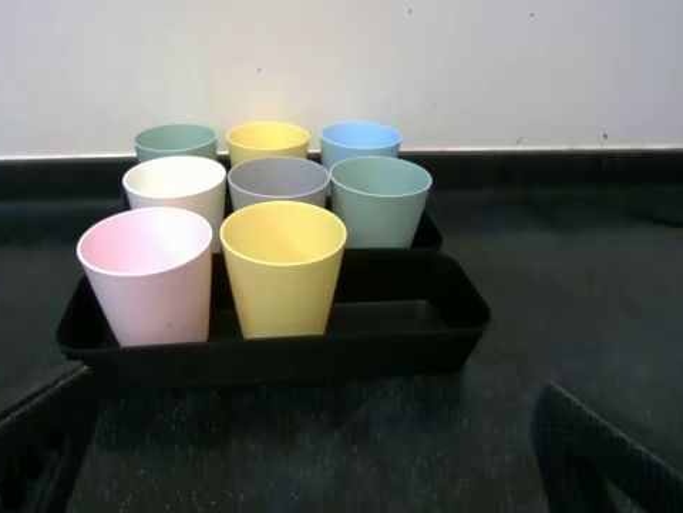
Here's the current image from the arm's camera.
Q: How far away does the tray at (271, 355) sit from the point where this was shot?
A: Around 10.8 in.
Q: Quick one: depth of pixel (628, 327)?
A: Close to 14.6 in.
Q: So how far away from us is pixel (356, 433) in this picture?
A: It's roughly 10.4 in from the lens.
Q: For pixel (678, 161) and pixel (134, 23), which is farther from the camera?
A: pixel (678, 161)
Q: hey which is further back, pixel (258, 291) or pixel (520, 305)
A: The farther one is pixel (520, 305).
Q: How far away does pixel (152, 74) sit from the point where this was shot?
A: Approximately 17.1 in.
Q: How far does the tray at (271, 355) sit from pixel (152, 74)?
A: Straight line: 12.7 in.
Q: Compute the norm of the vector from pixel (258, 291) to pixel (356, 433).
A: I get 3.9 in.
